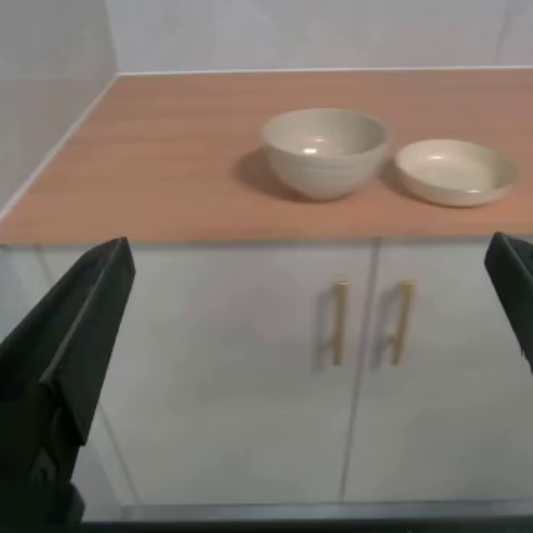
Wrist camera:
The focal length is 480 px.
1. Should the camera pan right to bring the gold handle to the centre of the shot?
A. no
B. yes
B
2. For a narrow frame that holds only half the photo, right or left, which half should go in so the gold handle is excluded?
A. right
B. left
B
